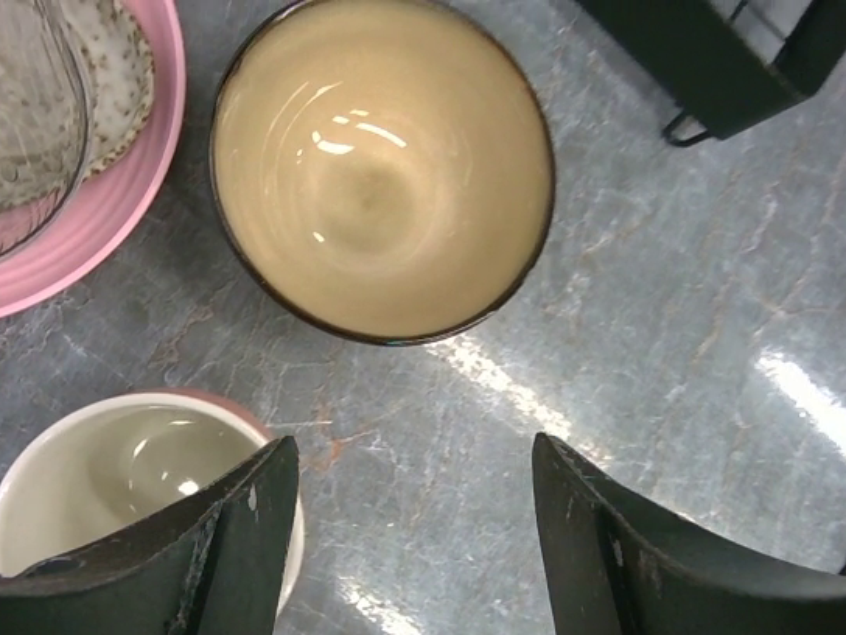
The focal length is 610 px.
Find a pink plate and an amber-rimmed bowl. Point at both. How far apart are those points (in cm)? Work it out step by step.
Pink plate: pixel (103, 214), depth ≈ 23.4 cm
Amber-rimmed bowl: pixel (383, 159), depth ≈ 27.3 cm
Gap across the image ≈ 11.1 cm
Depth gap = 27.3 - 23.4 = 3.9 cm
Total distance = √(gap across the image² + depth gap²) = √(11.1² + 3.9²) = 11.8 cm
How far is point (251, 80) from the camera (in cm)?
21.3
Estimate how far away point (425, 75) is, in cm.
24.4
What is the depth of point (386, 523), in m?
0.292
